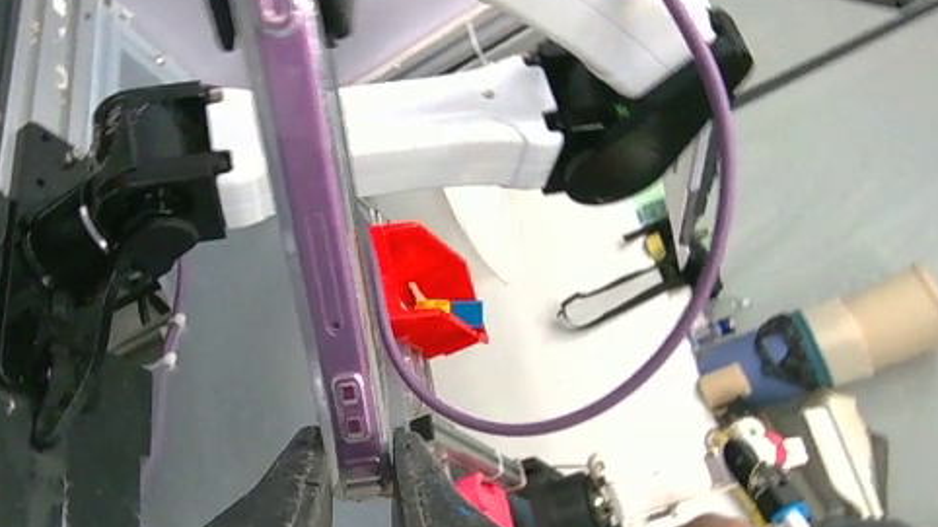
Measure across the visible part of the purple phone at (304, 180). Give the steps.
Actual size ~ 1.1 cm
Endpoints: (275, 186), (348, 172)
Size in the image = sqrt((348 - 275)**2 + (186 - 172)**2) = 74 px
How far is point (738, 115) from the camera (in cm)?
253.9
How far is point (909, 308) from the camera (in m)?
1.928
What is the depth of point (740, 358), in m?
2.128
